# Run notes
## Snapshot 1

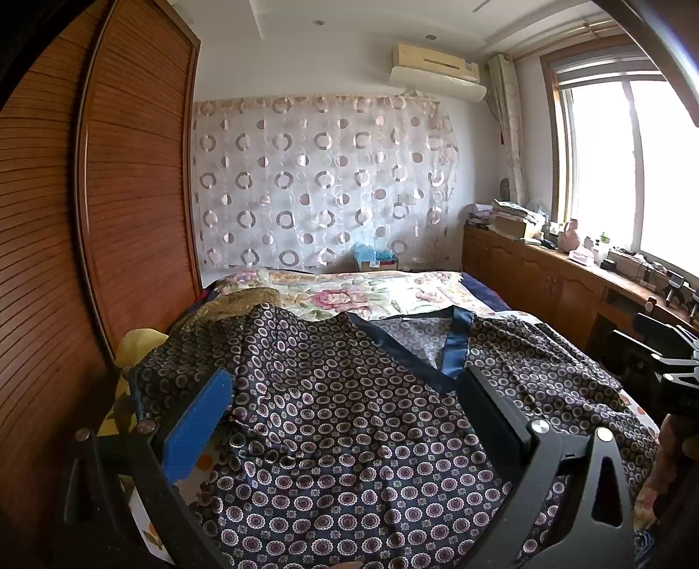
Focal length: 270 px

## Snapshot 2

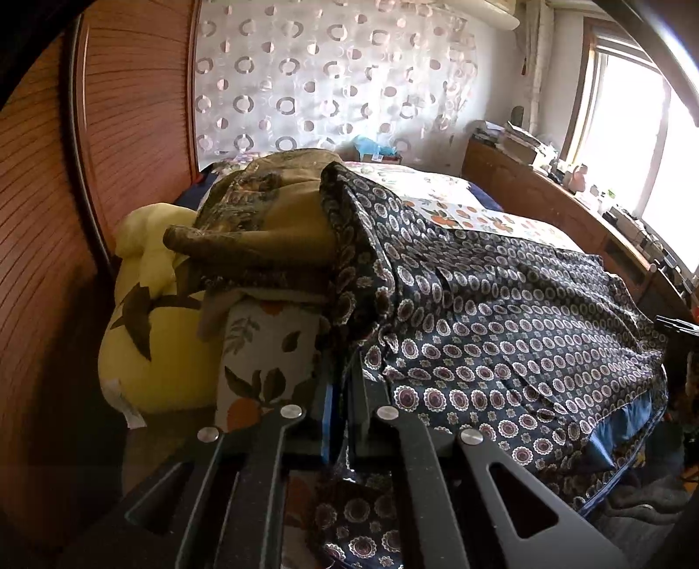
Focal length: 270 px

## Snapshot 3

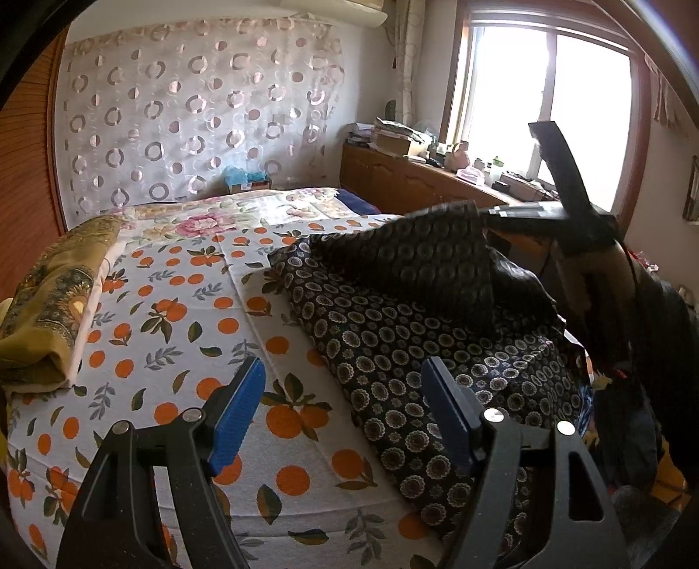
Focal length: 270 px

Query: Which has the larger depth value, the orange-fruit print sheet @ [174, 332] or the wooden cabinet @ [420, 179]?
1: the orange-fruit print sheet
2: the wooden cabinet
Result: 2
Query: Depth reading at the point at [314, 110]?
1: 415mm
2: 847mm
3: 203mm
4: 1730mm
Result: 4
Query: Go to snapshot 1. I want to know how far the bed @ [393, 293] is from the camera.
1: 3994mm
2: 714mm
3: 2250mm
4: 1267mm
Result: 4
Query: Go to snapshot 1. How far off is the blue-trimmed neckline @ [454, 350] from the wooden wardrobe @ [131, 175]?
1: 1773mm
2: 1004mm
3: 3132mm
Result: 2
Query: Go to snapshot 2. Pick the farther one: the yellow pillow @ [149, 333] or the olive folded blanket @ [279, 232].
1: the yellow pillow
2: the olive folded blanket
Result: 1
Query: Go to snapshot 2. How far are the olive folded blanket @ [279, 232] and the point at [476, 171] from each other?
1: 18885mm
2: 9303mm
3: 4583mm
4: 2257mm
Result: 4
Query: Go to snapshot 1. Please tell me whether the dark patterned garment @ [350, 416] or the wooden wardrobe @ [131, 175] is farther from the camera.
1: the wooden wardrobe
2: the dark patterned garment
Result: 1
